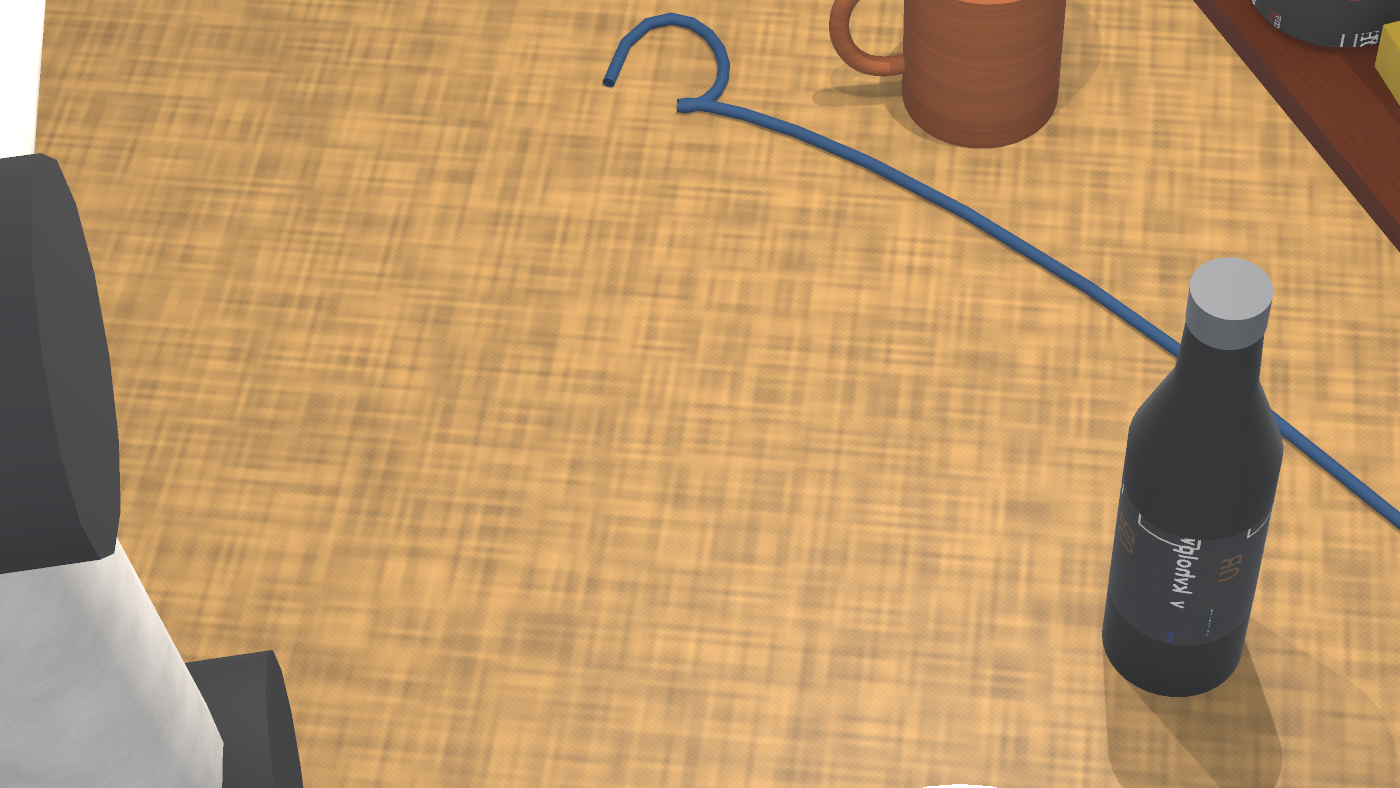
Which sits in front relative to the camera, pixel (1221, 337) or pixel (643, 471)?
pixel (1221, 337)
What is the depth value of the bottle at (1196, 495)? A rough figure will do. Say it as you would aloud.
forty-two inches
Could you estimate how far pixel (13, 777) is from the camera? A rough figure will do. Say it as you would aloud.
thirty-three inches
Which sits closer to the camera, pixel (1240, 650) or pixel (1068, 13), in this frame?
pixel (1240, 650)
